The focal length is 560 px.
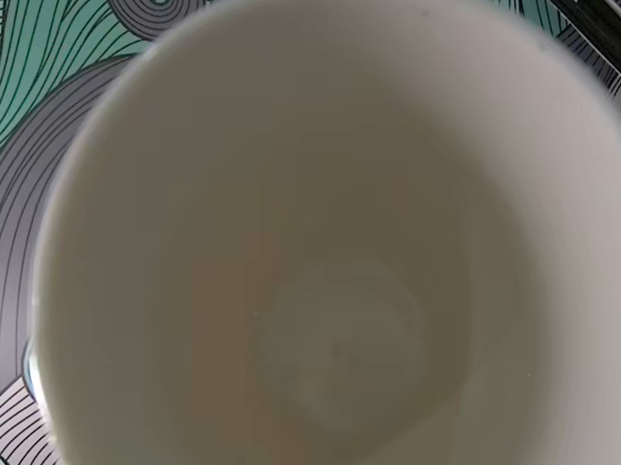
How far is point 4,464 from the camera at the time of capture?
67.7 cm

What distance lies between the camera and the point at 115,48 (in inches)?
28.05

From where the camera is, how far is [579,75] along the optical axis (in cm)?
6.1

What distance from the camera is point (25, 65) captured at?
2.330ft

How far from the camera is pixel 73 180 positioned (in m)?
0.071

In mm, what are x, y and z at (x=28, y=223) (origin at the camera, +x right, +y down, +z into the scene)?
(-321, -4, 698)

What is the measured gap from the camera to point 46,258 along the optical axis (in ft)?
0.235

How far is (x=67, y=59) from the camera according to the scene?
0.711 meters

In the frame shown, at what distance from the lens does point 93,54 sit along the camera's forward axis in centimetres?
71.1

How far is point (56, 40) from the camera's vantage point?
0.712m
